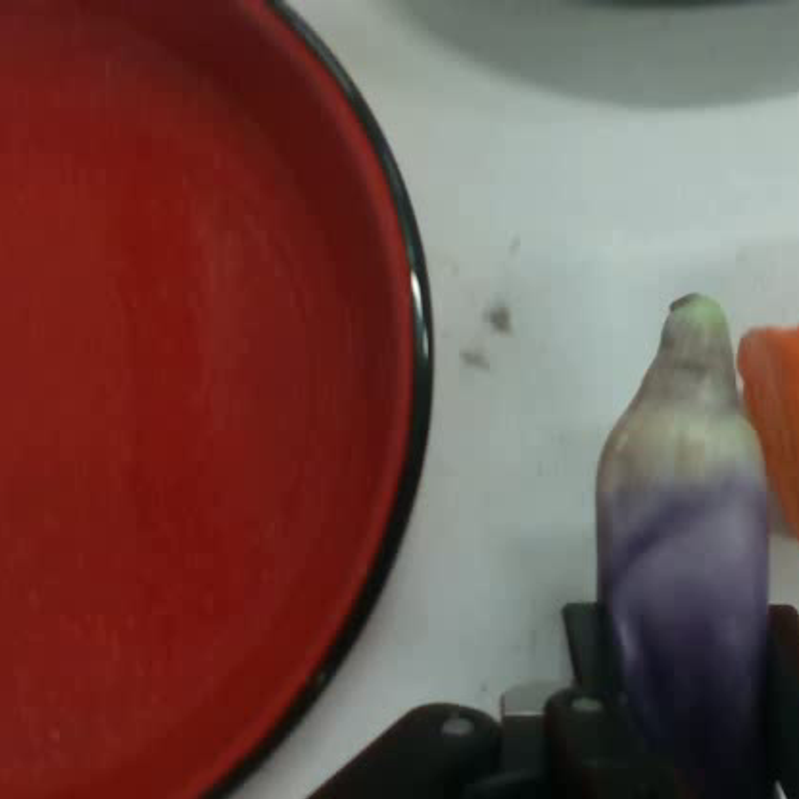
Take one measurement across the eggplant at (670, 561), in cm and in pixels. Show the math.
True size ≈ 2.4 cm
Opposite edges: (598, 561), (767, 561)
Apparent size = 767 − 598 = 169 px
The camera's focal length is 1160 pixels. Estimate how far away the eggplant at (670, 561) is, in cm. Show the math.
Depth = focal length × true size ÷ apparent size = 1160 × 2.4 ÷ 169 = 16.5 cm
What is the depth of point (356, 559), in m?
0.248
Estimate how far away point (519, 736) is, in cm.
14.3
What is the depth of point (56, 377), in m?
0.284
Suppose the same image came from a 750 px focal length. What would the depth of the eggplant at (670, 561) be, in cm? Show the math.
Depth = focal length × true size ÷ apparent size = 750 × 2.4 ÷ 169 = 10.7 cm
